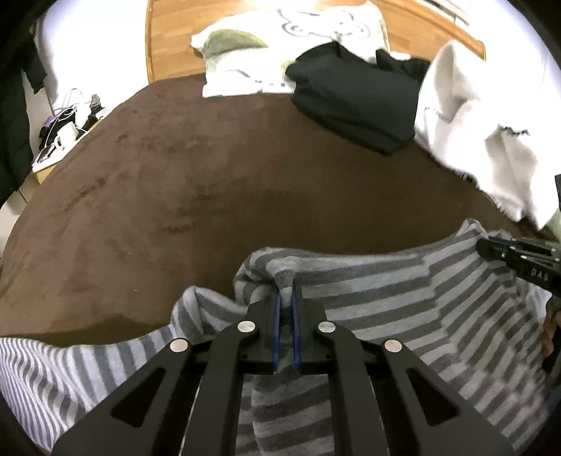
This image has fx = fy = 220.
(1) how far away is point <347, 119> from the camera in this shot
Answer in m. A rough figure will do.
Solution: Depth: 0.31 m.
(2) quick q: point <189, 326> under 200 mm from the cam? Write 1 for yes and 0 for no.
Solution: 1
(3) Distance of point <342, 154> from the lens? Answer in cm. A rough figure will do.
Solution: About 28 cm from the camera.
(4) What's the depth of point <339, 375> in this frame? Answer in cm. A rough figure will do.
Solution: Somewhere near 5 cm.
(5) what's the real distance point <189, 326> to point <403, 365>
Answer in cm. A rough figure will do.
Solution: Roughly 12 cm.
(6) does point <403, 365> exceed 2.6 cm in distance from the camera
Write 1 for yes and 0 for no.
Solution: 1
